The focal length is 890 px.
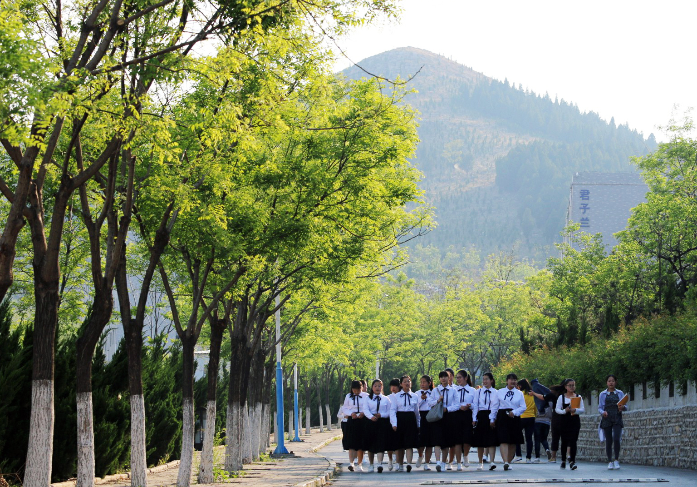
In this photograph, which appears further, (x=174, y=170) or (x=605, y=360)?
(x=605, y=360)

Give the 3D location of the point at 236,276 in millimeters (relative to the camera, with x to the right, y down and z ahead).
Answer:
(-2125, 625, 16813)

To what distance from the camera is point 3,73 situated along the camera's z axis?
29.8 feet

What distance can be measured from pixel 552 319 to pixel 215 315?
1463 inches

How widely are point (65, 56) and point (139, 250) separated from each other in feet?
31.8

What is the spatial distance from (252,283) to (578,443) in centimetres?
1282

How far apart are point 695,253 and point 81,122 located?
30.9 m

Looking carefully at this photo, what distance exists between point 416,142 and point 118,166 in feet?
26.5

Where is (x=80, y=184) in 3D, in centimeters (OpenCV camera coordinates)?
(-356, -78, 1179)

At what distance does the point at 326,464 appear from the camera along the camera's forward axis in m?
22.9

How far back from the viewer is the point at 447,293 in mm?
77752

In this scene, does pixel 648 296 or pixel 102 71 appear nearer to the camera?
pixel 102 71

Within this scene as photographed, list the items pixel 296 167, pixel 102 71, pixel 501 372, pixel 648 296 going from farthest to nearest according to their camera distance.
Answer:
pixel 501 372 → pixel 648 296 → pixel 296 167 → pixel 102 71

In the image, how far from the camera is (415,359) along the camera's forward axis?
229 ft

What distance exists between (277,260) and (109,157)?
9775mm

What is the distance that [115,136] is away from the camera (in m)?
11.6

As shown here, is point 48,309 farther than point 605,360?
No

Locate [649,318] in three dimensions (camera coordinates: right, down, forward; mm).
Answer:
(9057, 2249, 26673)

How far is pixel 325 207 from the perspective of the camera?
1748 cm

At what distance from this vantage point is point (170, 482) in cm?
1831

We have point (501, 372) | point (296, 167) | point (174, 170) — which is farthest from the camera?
point (501, 372)

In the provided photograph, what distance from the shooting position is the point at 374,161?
59.3 feet

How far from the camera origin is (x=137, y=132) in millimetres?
11031
